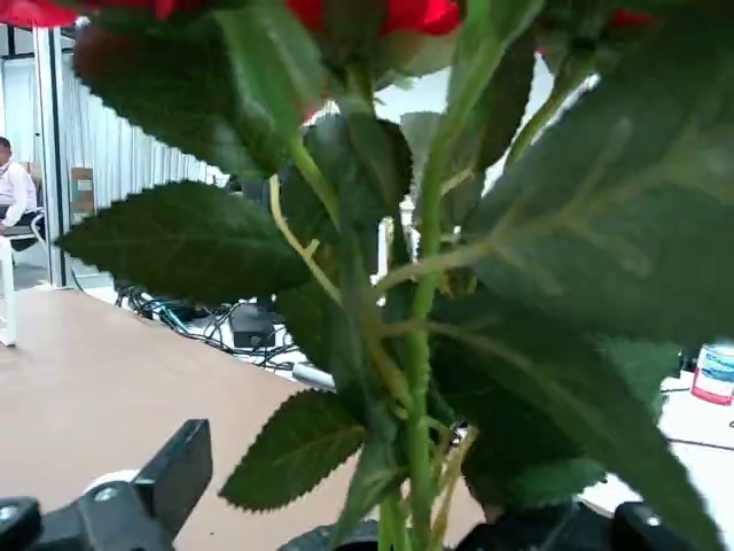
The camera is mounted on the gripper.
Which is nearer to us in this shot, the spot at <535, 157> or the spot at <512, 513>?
The spot at <535, 157>
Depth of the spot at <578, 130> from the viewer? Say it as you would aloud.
Seven centimetres
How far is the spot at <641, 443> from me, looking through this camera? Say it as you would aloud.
Seven centimetres
